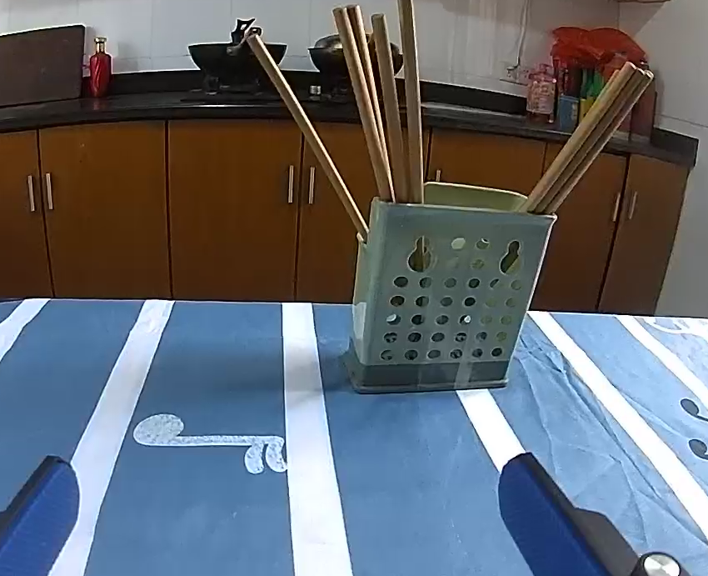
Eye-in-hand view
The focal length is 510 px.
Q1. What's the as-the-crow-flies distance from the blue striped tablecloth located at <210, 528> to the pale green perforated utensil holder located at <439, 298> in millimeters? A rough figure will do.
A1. 212 mm

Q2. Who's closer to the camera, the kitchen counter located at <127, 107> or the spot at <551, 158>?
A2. the kitchen counter located at <127, 107>

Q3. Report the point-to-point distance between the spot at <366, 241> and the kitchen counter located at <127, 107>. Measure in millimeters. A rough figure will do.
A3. 1233 mm

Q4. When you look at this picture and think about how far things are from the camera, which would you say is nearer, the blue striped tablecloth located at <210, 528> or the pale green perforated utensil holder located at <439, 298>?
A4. the blue striped tablecloth

